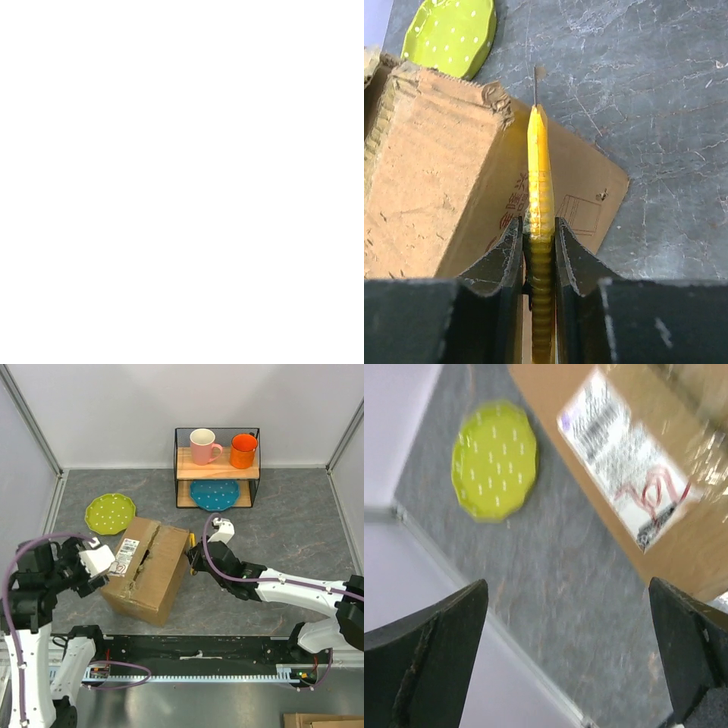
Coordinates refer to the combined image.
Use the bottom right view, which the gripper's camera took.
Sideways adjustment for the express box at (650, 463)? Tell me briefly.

About 5.5 cm to the right, I think.

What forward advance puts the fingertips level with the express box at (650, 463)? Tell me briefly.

9.2 cm or so.

